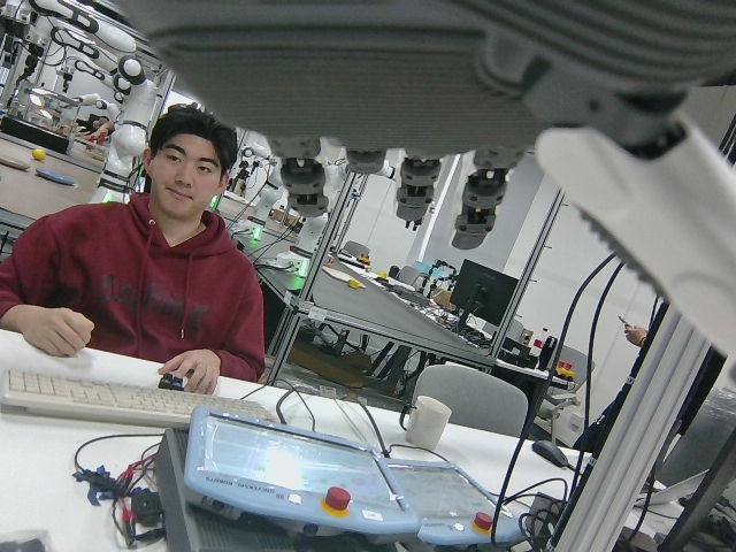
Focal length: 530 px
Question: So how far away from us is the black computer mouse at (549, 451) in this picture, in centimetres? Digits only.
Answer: 152.9

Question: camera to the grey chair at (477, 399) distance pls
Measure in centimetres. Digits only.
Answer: 158.3

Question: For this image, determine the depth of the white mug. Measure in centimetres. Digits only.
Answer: 120.0

